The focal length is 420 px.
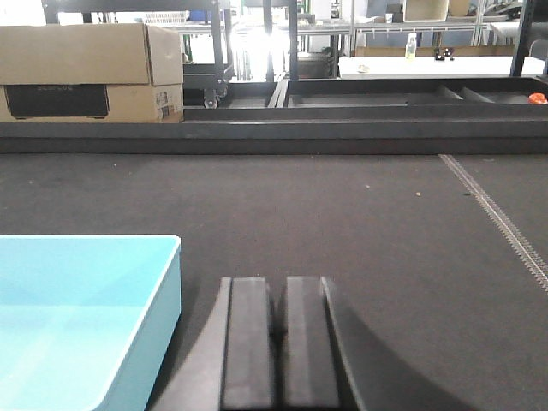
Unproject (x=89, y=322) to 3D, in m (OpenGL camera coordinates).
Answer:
(-0.218, -0.155, -0.508)

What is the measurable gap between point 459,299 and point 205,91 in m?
1.281

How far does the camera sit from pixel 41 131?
1004 millimetres

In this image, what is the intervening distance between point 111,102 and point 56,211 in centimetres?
33.2

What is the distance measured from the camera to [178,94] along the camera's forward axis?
1.157 m

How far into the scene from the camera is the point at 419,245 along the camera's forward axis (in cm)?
63.2

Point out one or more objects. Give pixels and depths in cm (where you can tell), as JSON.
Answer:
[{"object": "white desk", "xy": [427, 64], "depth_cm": 212.7}, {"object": "small bottle", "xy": [412, 44]}]

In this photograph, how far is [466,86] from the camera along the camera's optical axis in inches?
69.47

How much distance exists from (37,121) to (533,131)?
111.6cm

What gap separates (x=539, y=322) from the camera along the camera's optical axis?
486 mm

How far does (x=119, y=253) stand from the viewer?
0.502m

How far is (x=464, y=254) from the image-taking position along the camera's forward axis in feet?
1.988

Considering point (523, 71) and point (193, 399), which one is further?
point (523, 71)

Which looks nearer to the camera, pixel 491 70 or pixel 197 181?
pixel 197 181

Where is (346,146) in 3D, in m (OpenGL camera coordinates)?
(0.167, 0.103, -0.959)

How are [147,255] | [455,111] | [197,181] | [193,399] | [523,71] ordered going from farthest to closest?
[523,71] > [455,111] > [197,181] > [147,255] > [193,399]

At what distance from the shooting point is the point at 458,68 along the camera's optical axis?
2.041 meters

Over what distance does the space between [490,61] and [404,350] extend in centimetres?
211.7
